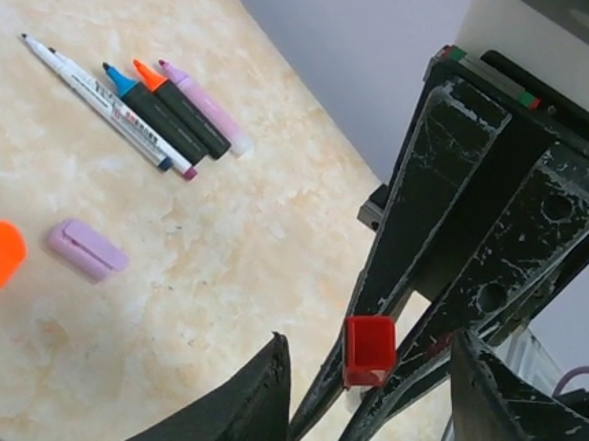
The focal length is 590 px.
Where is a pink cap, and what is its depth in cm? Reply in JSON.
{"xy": [77, 241], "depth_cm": 35.5}
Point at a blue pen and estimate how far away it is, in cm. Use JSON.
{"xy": [133, 91], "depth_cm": 45.0}
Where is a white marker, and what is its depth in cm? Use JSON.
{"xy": [85, 84], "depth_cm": 42.7}
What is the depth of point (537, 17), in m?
0.158
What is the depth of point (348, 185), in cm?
64.3
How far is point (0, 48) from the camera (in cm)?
39.9
